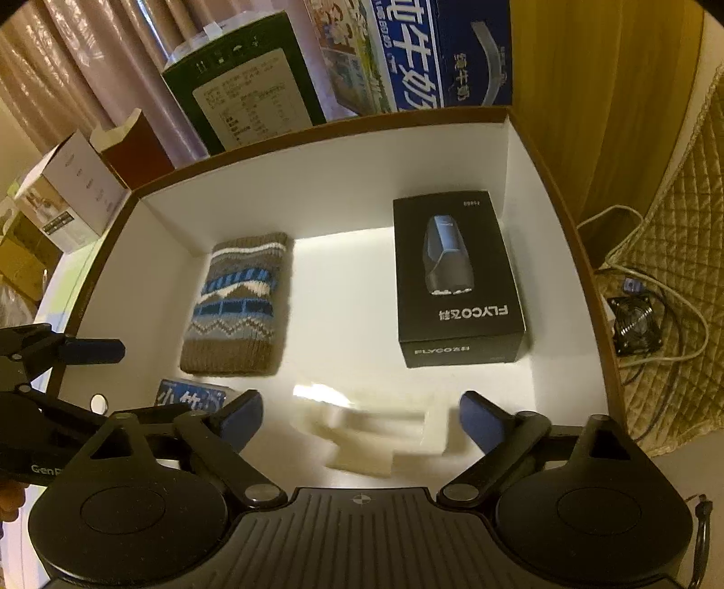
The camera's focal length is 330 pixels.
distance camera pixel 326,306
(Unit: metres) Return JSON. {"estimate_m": 0.284}
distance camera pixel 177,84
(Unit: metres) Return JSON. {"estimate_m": 0.221}
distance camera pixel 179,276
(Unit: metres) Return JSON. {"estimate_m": 0.332}
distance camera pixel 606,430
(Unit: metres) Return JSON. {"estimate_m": 0.068}
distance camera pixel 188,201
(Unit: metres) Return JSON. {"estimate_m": 0.279}
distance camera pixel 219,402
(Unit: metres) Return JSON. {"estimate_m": 0.229}
